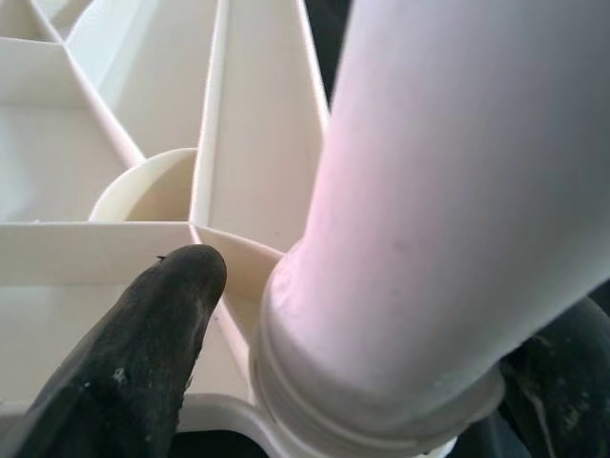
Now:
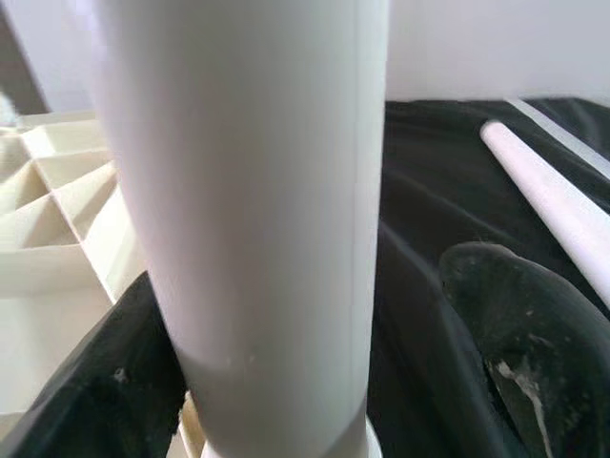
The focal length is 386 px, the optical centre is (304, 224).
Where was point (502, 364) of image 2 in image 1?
on the gripper
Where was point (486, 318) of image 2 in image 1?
on the gripper
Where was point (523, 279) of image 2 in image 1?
on the gripper
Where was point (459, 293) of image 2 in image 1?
on the gripper
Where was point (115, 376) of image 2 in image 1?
on the gripper
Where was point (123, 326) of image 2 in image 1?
on the gripper
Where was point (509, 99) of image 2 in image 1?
out of view
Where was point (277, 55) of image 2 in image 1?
out of view
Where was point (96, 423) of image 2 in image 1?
on the gripper
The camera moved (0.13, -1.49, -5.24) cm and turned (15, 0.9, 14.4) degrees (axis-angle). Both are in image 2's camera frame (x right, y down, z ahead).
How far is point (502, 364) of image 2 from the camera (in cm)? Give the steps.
Match in image 1: it moves with the camera, so can't triangulate
Estimated depth ≈ 6.8 cm
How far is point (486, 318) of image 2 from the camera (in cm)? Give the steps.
Match in image 1: it moves with the camera, so can't triangulate
Estimated depth ≈ 7.3 cm
